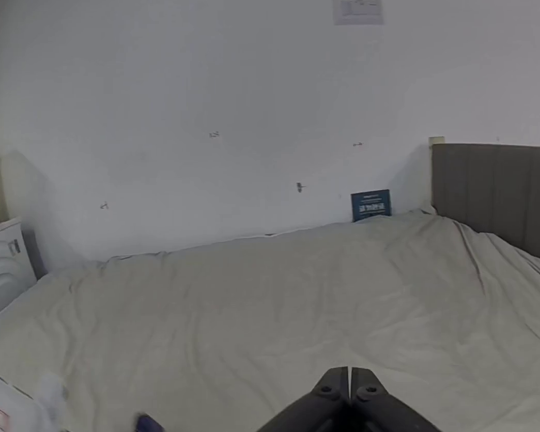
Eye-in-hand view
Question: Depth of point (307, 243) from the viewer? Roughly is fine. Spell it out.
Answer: forty-one inches

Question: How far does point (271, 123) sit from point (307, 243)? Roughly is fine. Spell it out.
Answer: twenty-one inches

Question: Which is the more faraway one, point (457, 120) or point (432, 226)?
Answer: point (457, 120)

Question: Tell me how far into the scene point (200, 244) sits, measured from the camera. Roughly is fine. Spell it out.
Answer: fifty-four inches

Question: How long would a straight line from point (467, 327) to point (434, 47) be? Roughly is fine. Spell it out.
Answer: fifty inches

